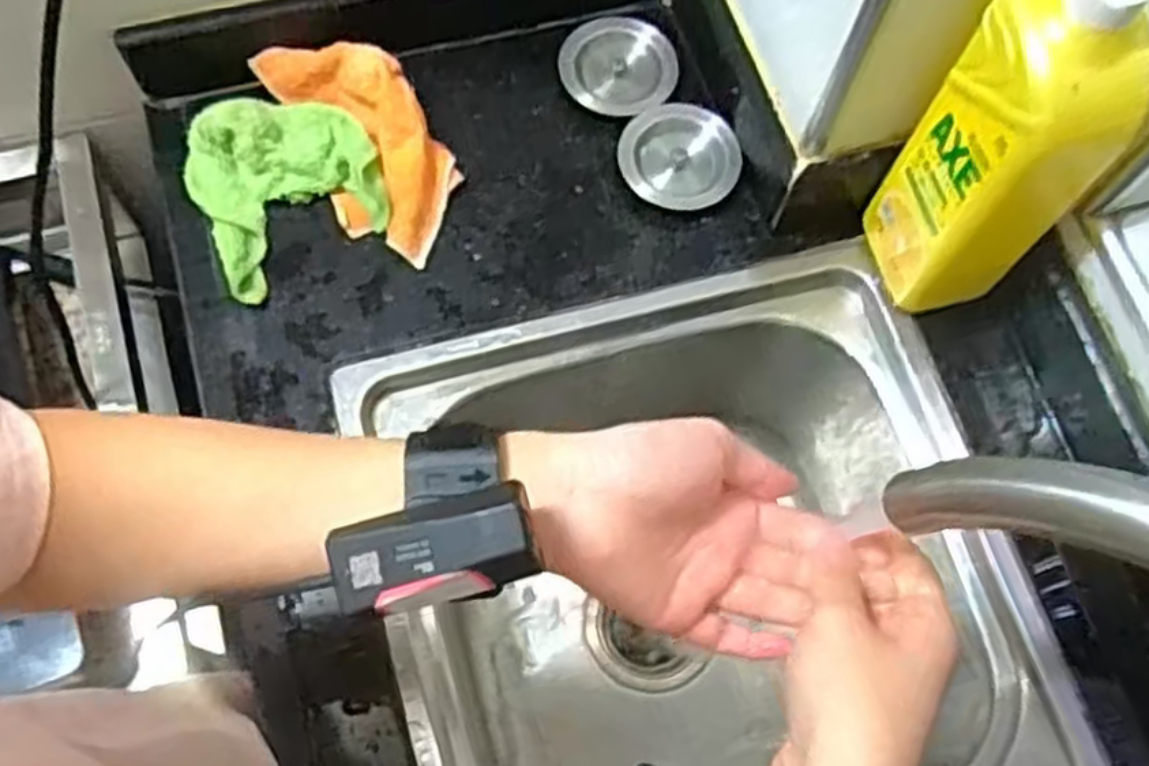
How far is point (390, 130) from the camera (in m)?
0.632
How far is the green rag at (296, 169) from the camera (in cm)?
65.0
